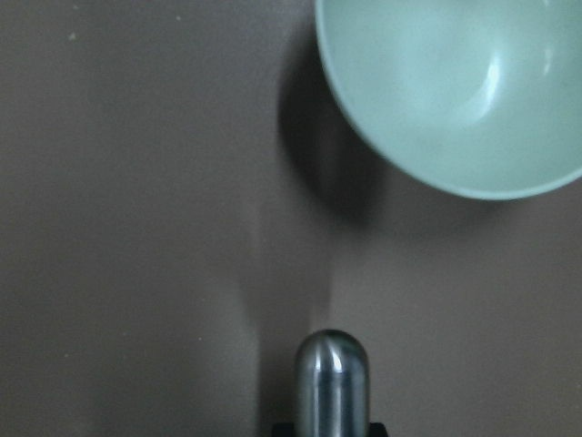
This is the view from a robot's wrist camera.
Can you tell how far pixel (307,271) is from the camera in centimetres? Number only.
20.5
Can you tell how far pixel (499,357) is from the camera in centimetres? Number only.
22.1
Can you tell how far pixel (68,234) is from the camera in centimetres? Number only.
19.3
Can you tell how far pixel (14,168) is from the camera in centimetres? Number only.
18.8
